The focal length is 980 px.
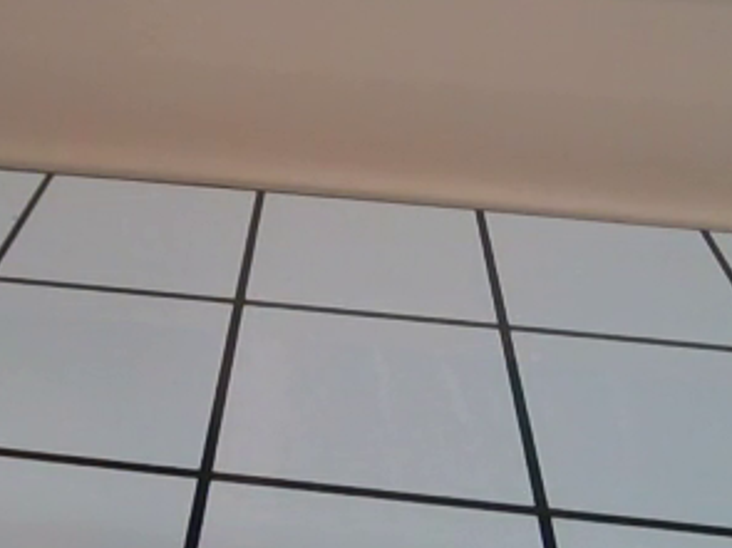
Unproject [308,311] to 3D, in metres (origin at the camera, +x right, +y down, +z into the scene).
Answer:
(-0.022, 0.014, 0.374)

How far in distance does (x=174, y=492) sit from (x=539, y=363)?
14.6 centimetres

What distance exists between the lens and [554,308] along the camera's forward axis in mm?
397

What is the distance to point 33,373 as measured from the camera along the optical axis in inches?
12.56

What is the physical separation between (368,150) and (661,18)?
140mm

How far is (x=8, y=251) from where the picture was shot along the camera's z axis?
1.276ft

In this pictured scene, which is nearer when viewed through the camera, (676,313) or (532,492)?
(532,492)

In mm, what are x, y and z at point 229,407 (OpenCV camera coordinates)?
(-44, 44, 316)

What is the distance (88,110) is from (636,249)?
10.47 inches

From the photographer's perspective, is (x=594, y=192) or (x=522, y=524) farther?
(x=594, y=192)

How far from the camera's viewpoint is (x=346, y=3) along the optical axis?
1.521ft

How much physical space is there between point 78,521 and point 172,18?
10.90 inches

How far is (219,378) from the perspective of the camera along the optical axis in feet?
1.085

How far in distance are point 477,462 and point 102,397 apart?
122mm

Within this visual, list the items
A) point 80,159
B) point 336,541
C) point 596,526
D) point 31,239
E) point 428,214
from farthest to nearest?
point 80,159 → point 428,214 → point 31,239 → point 596,526 → point 336,541

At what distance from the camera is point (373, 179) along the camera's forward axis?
50.5 cm

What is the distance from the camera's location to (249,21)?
46.6cm

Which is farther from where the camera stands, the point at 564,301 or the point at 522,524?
the point at 564,301

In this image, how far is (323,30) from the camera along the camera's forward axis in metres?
0.470

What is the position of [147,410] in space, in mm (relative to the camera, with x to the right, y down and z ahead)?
(-70, 44, 310)

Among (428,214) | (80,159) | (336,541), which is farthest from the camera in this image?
(80,159)

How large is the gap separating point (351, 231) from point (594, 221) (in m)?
0.114

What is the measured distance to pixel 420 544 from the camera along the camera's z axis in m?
0.274
